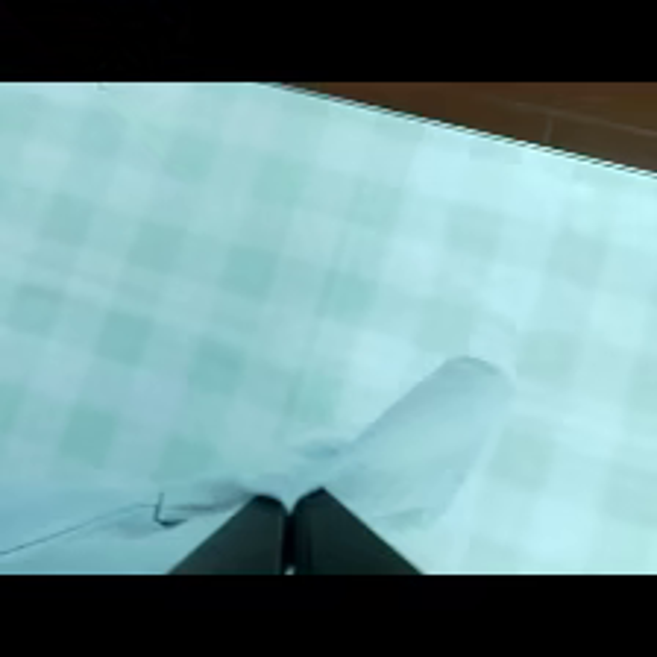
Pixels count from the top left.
Prompt: Please tell me the depth of the spot at pixel (585, 547) as seen from the camera. Measure in m.
Response: The z-distance from the camera to the spot at pixel (585, 547) is 0.47 m.

Prompt: Distance of the spot at pixel (555, 494) from the lens, in m?
Response: In camera coordinates, the spot at pixel (555, 494) has a depth of 0.48 m.

Prompt: How far off is the spot at pixel (197, 373) from whoever took this picture, in m?
Response: The camera sees the spot at pixel (197, 373) at a depth of 0.52 m.

Prompt: Checking: how far is the spot at pixel (379, 250) from my camera right now, in m?
Response: The spot at pixel (379, 250) appears at a camera distance of 0.52 m.

Prompt: How far apart, point to point, are the spot at pixel (379, 250) and the spot at pixel (98, 341), in m?
Response: As the crow flies, the spot at pixel (379, 250) to the spot at pixel (98, 341) is 0.23 m.

Prompt: distance the spot at pixel (321, 373) and the spot at pixel (555, 494)
Measure in m.
Response: As the crow flies, the spot at pixel (321, 373) to the spot at pixel (555, 494) is 0.19 m.

Prompt: i need the depth for the spot at pixel (98, 341)
Measure in m.
Response: From the viewpoint of this photo, the spot at pixel (98, 341) is 0.53 m away.

